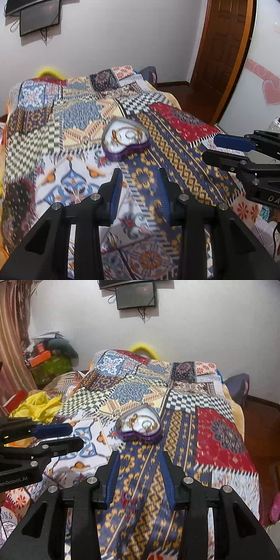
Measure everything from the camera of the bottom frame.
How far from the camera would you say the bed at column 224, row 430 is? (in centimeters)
27.5 centimeters.

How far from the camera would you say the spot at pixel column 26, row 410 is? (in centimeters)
50.0 centimeters.

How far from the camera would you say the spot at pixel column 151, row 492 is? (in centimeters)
19.2 centimeters.

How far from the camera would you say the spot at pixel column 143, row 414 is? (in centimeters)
31.4 centimeters.

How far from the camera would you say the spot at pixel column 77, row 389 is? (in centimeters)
63.2 centimeters.

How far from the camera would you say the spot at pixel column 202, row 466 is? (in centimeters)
21.1 centimeters.

